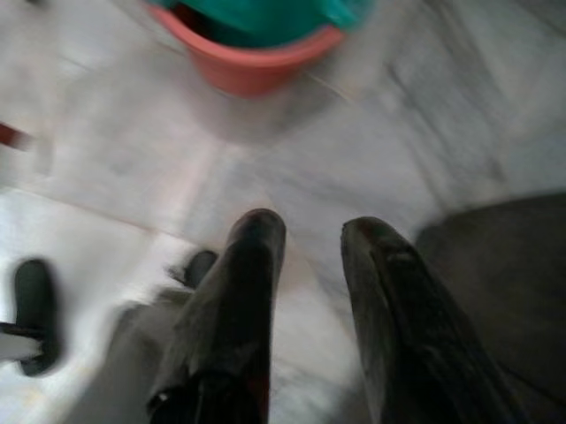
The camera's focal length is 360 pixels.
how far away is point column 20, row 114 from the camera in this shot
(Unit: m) 0.594 metres
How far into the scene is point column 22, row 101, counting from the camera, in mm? 595 millimetres
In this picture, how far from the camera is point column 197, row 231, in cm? 63.9 centimetres
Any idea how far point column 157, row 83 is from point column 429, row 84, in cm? 52.2 centimetres
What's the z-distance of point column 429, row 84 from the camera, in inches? 27.8 inches
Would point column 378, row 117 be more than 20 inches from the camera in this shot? yep
